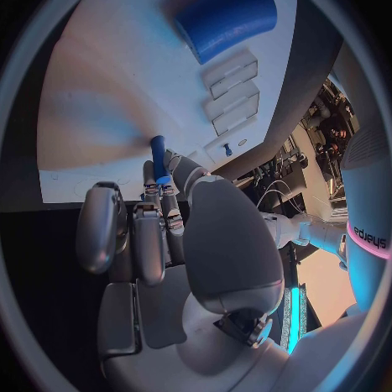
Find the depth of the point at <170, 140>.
15.7 centimetres or so.
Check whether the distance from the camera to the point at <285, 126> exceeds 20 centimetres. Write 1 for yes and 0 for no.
1
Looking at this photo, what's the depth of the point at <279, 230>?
Around 31.3 centimetres.
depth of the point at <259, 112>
16.4 centimetres, roughly.
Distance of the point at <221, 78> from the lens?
8.6 centimetres or so.
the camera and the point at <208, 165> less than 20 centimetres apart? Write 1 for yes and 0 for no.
0
